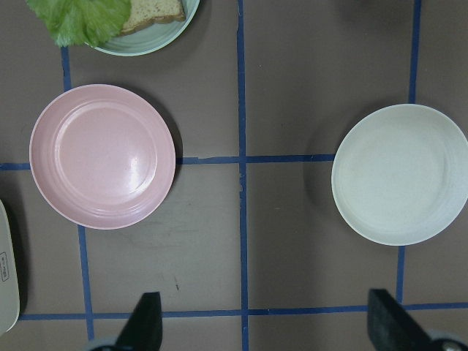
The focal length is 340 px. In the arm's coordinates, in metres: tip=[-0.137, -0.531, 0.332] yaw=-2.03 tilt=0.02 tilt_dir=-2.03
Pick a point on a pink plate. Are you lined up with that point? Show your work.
Pink plate: at (103, 155)
Spot straight below the gripper: (241, 189)
Gap right in the image ≈ -0.197 m
Gap up in the image ≈ 0.055 m
Image right, in the arm's axes = (cos(yaw), sin(yaw)) = (cos(-2.03), sin(-2.03)) = (-0.443, -0.896)
Image up, in the arm's axes = (-sin(yaw), cos(yaw)) = (0.896, -0.443)
Move = gap right · image right + gap up · image up = -0.197 · (-0.443, -0.896) + 0.055 · (0.896, -0.443) = (0.137, 0.152) m
Goal = tip + move = (-0.137, -0.531) + (0.137, 0.152) = (0.000, -0.379) m
Distance to move = √(0.137² + 0.152²) = 0.205 m
Lined up (within 0.02 m)? 0.205 ≥ 0.02, so no
